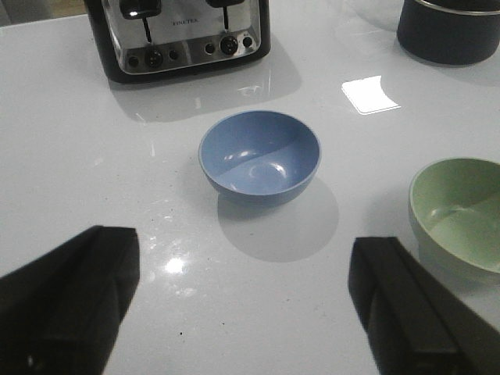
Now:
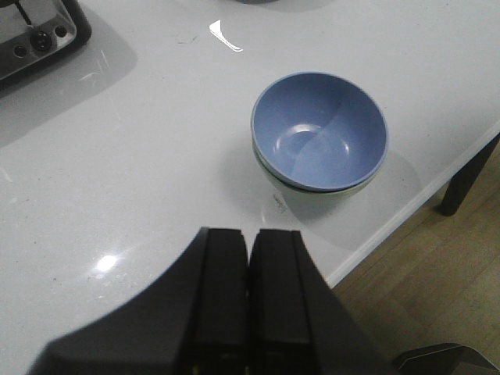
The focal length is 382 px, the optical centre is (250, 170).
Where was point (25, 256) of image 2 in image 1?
[160, 218]
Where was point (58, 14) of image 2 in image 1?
[251, 26]
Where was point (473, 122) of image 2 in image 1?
out of view
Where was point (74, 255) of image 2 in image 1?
[201, 233]
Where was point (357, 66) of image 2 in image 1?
out of view
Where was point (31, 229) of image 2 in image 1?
[172, 197]
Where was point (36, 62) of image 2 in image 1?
[218, 61]
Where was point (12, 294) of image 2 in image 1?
[140, 246]
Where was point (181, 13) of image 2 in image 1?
[353, 56]
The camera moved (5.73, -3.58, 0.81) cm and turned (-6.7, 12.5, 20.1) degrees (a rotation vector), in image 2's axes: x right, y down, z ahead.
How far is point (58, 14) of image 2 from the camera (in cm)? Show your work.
In image 1: (251, 26)
Lens distortion: small
Without the rotation = (251, 26) rotated by (6.7, -12.5, -20.1) degrees = (102, -9)
Parallax in x = 102 - 58 = 44 px
Pixels from centre = 102 - 250 = -148 px
Depth = (focal length * move right - pixels from centre * move ahead) / parallax = (382 * 5.73 - (-148) * 0.81) / 44 = (2188.86 - (-119.88)) / 44 = 2308.74 / 44 = 52.5 cm
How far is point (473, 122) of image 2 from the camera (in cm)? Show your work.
In image 1: out of view, so can't triangulate
Estimated depth ~ 44.6 cm
